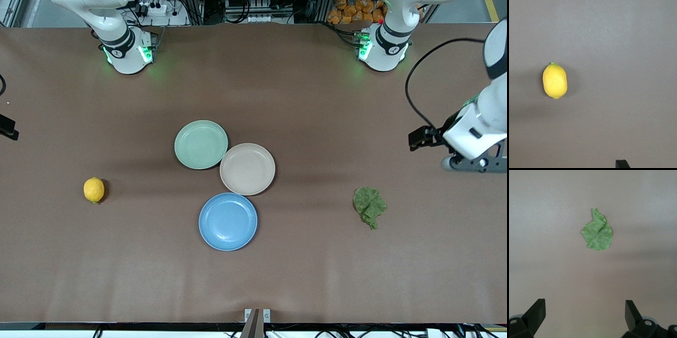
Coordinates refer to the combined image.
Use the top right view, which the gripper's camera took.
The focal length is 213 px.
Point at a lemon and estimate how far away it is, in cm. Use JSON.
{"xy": [555, 80], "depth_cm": 51.1}
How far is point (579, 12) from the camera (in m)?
0.534
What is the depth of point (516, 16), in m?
0.530
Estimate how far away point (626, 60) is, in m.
0.561
